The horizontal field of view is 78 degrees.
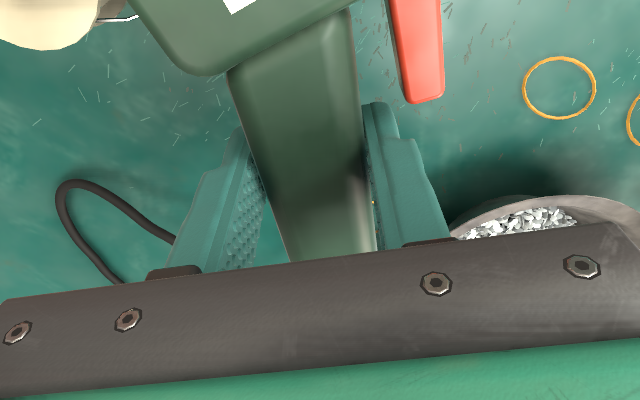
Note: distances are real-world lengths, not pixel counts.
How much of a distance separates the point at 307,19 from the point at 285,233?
74 millimetres

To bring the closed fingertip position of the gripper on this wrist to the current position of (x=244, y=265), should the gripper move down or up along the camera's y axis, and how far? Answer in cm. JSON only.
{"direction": "down", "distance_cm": 4.2}

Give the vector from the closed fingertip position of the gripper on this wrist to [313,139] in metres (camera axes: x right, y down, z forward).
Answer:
(0.000, 0.006, -0.035)

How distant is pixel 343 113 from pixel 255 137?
0.089 feet

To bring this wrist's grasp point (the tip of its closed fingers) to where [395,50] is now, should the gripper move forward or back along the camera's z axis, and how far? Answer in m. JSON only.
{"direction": "back", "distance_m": 0.037}

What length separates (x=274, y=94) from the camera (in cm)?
10.7

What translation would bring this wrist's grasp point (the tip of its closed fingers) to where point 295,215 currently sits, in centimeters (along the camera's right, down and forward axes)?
(-0.6, 3.0, -1.6)

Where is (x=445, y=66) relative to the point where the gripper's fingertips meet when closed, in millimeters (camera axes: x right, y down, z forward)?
(69, -46, 57)

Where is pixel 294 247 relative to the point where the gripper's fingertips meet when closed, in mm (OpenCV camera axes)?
(-7, 42, -5)

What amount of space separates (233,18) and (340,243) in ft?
0.268

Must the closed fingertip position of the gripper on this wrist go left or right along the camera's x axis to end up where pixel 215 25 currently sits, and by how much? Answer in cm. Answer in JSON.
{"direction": "left", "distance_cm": 2.3}

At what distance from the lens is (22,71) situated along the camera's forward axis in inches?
8.28

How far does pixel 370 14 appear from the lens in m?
0.192

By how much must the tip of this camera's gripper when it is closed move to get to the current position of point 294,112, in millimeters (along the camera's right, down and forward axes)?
(-5, 0, -40)

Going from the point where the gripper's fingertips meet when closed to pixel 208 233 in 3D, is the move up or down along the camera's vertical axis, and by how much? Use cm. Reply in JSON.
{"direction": "down", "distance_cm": 3.3}

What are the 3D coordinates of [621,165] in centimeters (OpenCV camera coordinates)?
(18.9, -2.2, 24.6)

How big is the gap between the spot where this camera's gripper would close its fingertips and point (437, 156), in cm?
11.8

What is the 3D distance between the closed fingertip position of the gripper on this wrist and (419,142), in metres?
0.106

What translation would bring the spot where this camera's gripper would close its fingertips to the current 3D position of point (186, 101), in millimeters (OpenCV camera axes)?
(-73, -31, 70)

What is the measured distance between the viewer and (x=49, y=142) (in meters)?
0.237
